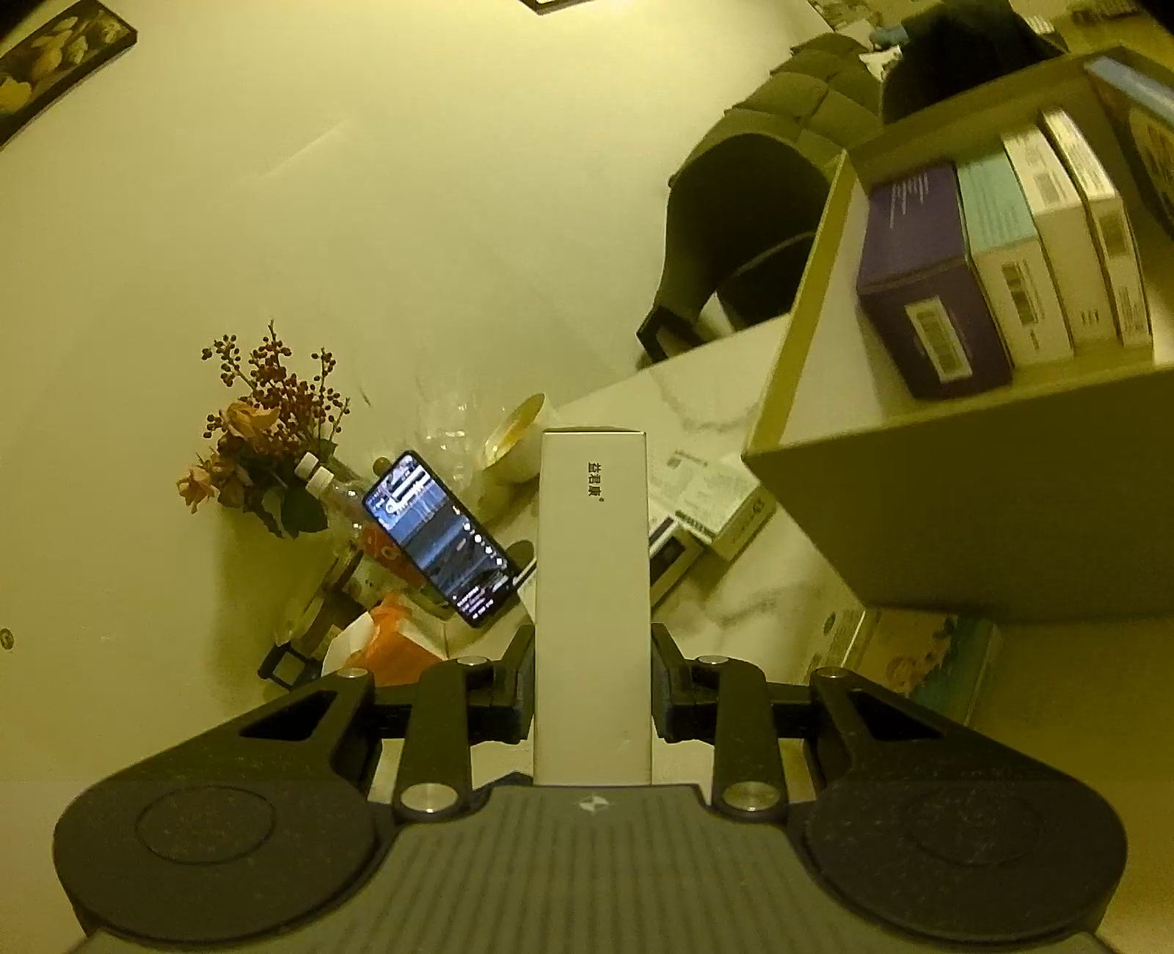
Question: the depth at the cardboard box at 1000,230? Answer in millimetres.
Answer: 185 mm

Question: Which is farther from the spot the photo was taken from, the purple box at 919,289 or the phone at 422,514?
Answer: The phone

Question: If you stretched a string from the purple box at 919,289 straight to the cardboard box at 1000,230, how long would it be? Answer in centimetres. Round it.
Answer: 6 cm

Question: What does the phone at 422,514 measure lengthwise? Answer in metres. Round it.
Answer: 0.17 m

